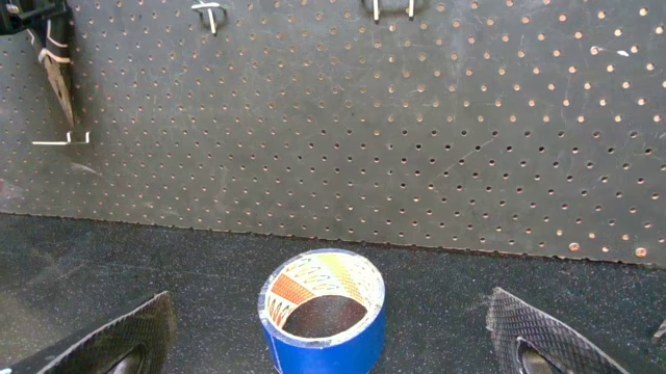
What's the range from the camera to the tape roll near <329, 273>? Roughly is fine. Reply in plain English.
The estimated depth of the tape roll near <329, 273> from the camera is 28 cm.
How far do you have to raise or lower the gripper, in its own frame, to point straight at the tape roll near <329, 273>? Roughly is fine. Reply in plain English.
For the arm to point straight at the tape roll near <329, 273>, its up/down shift in gripper coordinates is 12 cm down.
